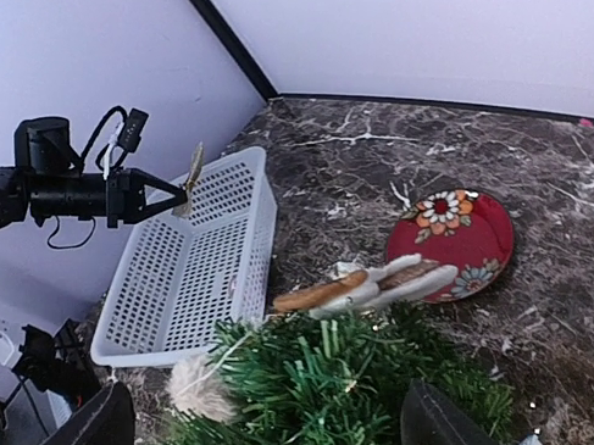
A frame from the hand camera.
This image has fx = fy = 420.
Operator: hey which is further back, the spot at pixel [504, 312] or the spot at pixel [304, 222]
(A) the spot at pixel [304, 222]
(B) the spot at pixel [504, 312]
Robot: A
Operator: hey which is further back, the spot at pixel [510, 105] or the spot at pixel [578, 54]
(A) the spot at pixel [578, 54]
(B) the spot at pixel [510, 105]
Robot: B
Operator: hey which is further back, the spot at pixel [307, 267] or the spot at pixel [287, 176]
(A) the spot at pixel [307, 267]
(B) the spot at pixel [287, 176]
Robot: B
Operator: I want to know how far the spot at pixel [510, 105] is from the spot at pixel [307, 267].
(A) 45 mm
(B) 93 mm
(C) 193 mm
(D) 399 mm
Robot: D
